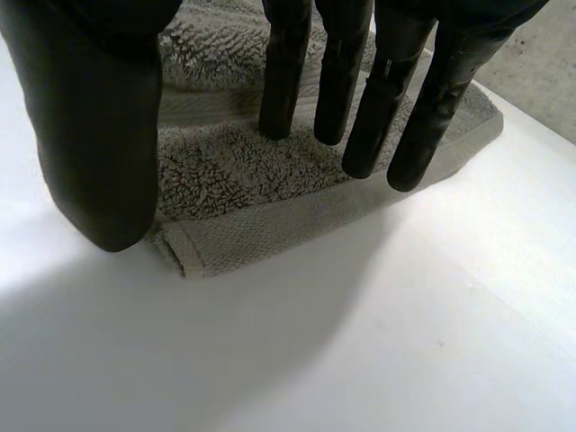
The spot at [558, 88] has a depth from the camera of 53.7 cm.
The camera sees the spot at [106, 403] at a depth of 8.1 cm.
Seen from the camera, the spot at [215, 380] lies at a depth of 9.2 cm.
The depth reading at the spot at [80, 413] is 7.8 cm.
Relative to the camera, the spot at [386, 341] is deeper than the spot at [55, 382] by 4.0 cm.
